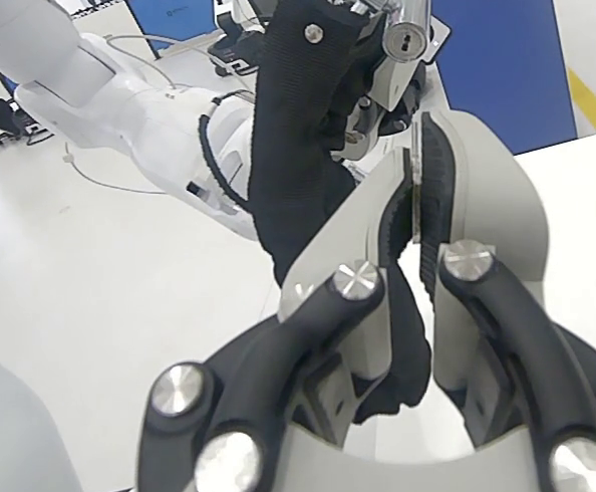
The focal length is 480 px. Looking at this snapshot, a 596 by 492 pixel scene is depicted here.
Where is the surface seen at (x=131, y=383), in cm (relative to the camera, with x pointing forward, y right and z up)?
(197.2, -59.3, -47.6)

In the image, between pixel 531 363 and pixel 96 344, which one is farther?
pixel 96 344

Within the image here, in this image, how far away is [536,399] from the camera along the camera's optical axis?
0.067 meters

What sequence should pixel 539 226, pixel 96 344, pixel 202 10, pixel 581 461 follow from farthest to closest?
pixel 202 10 > pixel 96 344 > pixel 539 226 > pixel 581 461

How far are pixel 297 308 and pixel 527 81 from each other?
5.322 feet

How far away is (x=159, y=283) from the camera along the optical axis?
241.9 cm

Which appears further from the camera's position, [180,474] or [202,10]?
[202,10]

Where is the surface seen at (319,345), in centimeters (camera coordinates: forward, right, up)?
(8.3, 0.4, -1.5)

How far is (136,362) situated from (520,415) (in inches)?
83.40

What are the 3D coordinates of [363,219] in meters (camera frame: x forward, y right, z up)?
(0.104, 0.014, 0.006)

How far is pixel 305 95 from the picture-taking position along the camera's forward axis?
8.46 inches

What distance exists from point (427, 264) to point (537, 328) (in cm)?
4.9

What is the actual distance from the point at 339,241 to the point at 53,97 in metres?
0.542

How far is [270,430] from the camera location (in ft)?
0.234

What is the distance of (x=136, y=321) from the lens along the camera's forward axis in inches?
89.09

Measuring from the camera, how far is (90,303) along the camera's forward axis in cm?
250.7

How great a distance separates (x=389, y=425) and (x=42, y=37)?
508mm

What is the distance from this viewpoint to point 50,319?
8.322 ft

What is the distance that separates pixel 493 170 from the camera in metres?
0.097

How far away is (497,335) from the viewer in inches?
3.05

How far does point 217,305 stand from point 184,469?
209.2cm

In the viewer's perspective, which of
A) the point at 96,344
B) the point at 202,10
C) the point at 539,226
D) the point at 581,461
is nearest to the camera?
the point at 581,461

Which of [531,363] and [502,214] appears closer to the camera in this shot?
[531,363]
